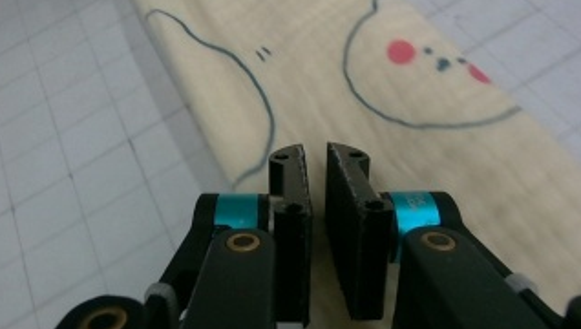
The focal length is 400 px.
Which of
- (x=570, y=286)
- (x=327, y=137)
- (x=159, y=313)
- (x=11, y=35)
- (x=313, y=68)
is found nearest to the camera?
(x=159, y=313)

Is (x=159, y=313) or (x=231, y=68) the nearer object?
(x=159, y=313)

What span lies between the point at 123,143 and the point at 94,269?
0.146 feet

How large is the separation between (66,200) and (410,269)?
0.386 ft

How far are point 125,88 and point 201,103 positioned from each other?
3.9cm

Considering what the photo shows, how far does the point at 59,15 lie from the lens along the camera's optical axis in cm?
17.5

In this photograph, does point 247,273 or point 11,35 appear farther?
point 11,35

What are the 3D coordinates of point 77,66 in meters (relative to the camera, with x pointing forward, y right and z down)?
(0.159, -0.088, -0.040)

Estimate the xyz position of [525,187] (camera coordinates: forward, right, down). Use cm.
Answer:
(8.8, 5.1, 0.5)

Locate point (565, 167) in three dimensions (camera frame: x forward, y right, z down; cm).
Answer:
(8.8, 6.0, 0.1)

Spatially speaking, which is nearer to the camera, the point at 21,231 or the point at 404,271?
the point at 404,271

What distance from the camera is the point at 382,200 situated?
0.259 feet

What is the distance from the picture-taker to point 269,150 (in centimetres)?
10.6

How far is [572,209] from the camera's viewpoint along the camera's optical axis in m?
0.09

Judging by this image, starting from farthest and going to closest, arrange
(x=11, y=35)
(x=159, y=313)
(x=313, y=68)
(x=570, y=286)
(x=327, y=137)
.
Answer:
(x=11, y=35) → (x=313, y=68) → (x=327, y=137) → (x=570, y=286) → (x=159, y=313)

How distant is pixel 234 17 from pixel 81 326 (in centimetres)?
11.7

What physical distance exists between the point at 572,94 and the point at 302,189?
0.09 metres

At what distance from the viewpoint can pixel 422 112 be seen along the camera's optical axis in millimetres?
114

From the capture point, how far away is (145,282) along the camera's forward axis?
0.385 feet

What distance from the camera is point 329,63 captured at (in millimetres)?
126

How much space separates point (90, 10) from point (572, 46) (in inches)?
7.33

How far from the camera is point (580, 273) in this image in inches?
3.22

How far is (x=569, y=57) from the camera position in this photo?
0.13 metres
